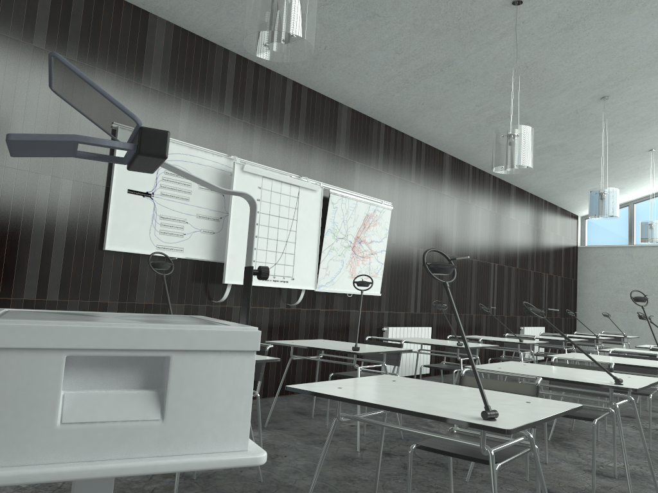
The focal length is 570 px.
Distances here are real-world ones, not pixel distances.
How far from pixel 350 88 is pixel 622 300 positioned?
9.10 m

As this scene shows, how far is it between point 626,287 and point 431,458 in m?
10.4

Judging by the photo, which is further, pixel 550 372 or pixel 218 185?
pixel 218 185

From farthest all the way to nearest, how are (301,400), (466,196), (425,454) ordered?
(466,196) > (301,400) > (425,454)

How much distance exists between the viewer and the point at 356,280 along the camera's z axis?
656 cm

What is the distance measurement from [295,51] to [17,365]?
2445 mm

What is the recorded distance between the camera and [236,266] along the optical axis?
5.00 meters

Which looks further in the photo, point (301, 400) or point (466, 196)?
point (466, 196)

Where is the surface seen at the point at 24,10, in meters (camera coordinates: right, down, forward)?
(-2.11, -1.64, 3.96)

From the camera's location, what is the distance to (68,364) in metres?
1.10

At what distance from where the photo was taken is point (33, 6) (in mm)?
4002

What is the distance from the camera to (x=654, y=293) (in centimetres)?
1200

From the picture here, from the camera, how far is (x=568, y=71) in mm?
6757

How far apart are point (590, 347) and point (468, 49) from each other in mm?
9101

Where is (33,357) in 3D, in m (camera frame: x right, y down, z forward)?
(-0.53, 0.20, 1.03)

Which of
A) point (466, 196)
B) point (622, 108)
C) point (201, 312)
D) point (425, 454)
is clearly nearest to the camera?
point (425, 454)

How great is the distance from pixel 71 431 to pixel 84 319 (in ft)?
0.77

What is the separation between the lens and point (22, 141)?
3.91ft

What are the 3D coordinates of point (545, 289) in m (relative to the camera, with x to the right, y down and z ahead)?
(4.34, 0.87, 11.45)

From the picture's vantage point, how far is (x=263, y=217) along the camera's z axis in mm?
5263

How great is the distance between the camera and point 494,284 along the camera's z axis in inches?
378

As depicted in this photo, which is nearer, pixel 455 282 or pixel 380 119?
pixel 380 119

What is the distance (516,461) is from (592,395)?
67 centimetres
